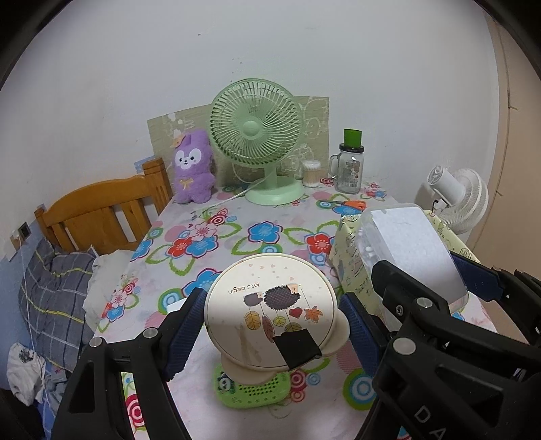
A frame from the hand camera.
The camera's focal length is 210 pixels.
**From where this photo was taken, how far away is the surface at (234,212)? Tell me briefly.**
In this image, the depth of the surface at (234,212) is roughly 0.53 m.

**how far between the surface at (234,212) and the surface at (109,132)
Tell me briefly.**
Measured in 3D, the distance from the surface at (234,212) to the surface at (109,132) is 0.58 m.

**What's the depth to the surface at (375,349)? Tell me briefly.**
The camera sees the surface at (375,349) at a depth of 0.06 m.

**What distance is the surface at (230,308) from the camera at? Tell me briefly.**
The surface at (230,308) lies at roughly 0.11 m from the camera.

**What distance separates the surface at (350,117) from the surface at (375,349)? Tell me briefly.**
The distance separating the surface at (350,117) and the surface at (375,349) is roughly 0.71 m.

